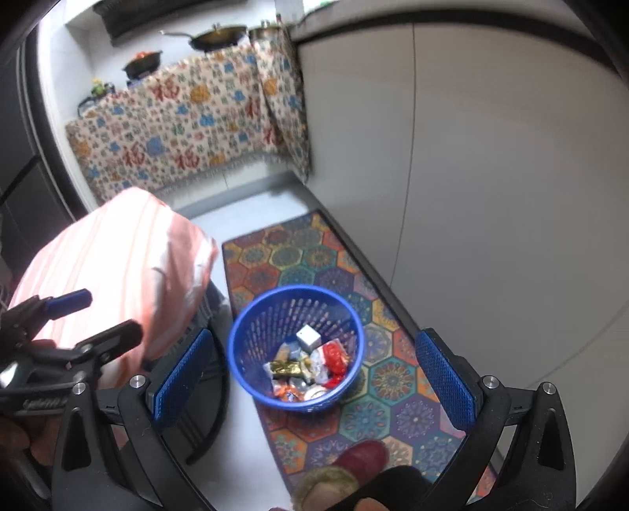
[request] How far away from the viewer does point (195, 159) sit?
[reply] ~97.6 centimeters
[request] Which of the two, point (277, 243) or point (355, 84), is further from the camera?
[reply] point (277, 243)
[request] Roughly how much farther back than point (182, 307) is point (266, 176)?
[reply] ~87.2 centimeters
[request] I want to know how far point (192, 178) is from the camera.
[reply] ~104.4 centimeters
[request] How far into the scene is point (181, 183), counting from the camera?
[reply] ~102.9 centimeters
